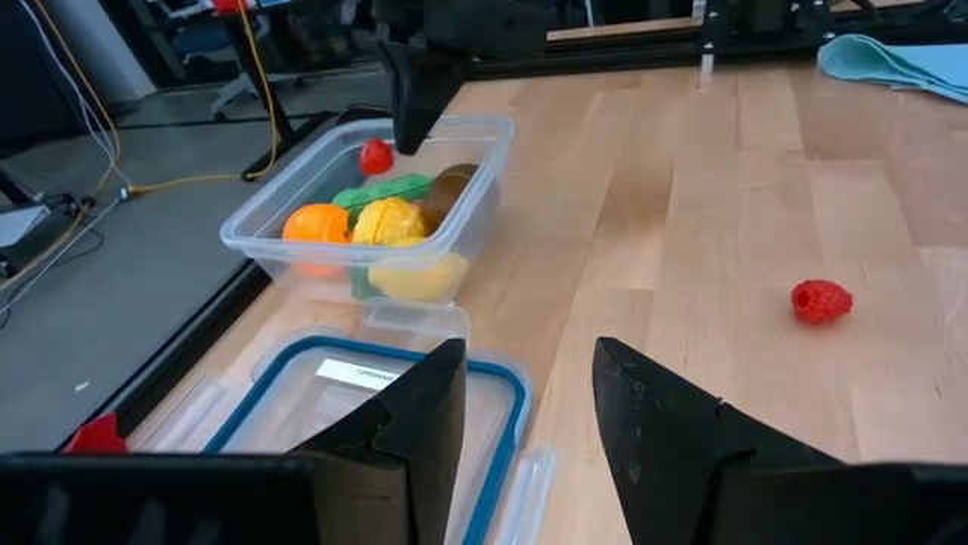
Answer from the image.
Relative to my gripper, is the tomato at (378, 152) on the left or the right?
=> left
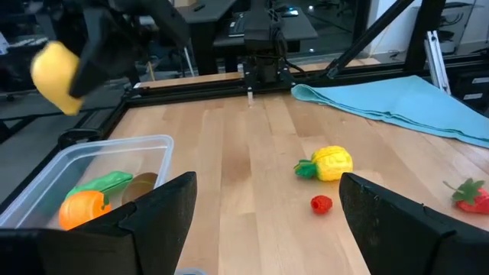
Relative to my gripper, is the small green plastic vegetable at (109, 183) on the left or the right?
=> left
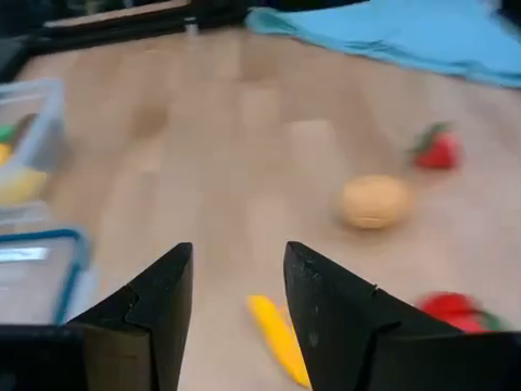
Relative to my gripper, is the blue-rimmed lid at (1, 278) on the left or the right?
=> left
